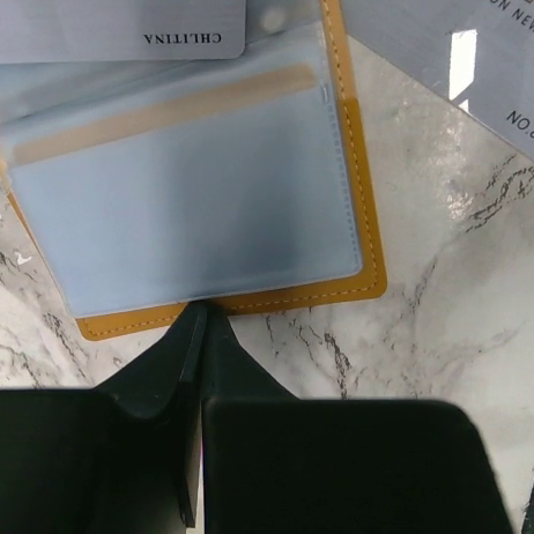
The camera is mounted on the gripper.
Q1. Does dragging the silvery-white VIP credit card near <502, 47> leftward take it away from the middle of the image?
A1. No.

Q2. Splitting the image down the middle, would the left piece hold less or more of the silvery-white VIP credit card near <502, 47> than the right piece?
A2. Less.

